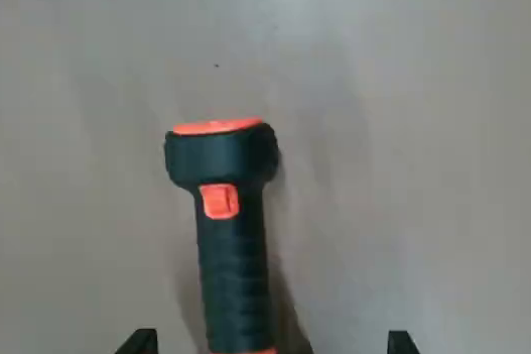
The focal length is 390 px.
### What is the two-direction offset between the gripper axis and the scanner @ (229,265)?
left by 22 millimetres; up by 23 millimetres

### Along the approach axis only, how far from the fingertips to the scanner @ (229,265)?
20 millimetres

